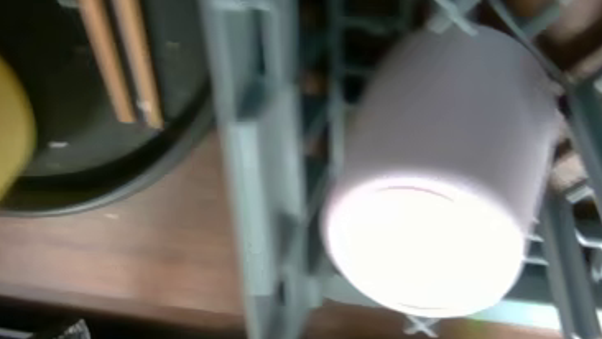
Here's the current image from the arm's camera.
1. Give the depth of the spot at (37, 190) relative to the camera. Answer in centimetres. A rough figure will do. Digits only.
32
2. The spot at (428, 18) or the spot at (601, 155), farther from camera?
spot at (428, 18)
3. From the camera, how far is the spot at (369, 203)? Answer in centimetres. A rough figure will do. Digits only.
14
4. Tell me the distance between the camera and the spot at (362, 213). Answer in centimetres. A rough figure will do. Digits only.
14
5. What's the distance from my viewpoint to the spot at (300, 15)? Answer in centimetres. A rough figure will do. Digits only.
21
